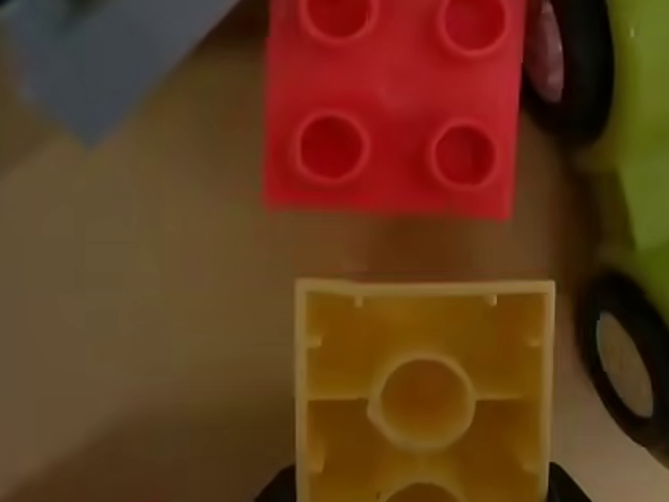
> When you look at this photo, can you tell me which of the two, the surface at (x=545, y=13) or the surface at (x=412, y=264), is positioned farther away from the camera that took it? Use a full sentence.
Seen from the camera, of the surface at (x=545, y=13) and the surface at (x=412, y=264) the further one is the surface at (x=412, y=264).
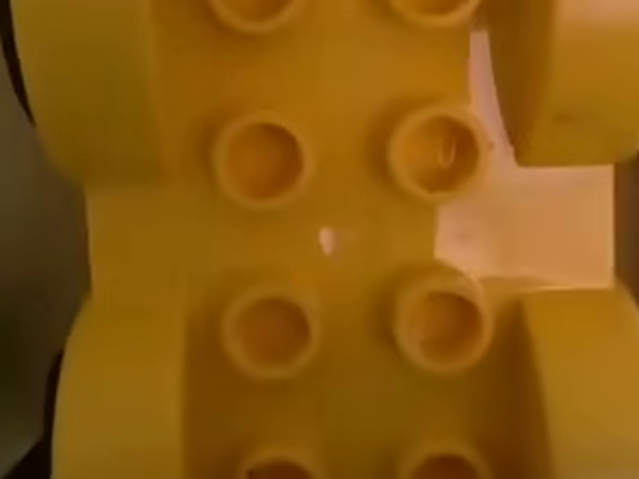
> When you look at this photo, can you tell me which of the two, the surface at (x=76, y=267) or the surface at (x=40, y=35), is positioned farther away from the camera that took it? Use a full sentence.
Seen from the camera, of the surface at (x=76, y=267) and the surface at (x=40, y=35) the further one is the surface at (x=76, y=267).
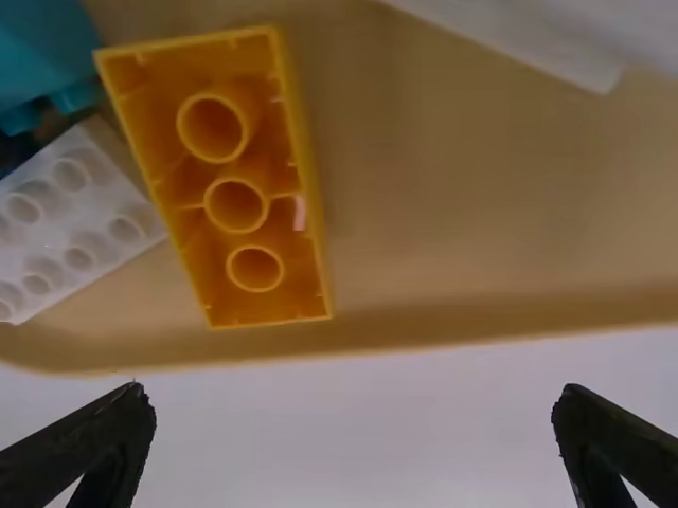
> When you look at this photo, can you tell me which of the two, the surface at (x=530, y=478) or the surface at (x=591, y=485), is positioned farther away from the camera that took it? Use a full sentence.
Seen from the camera, of the surface at (x=530, y=478) and the surface at (x=591, y=485) the further one is the surface at (x=530, y=478).
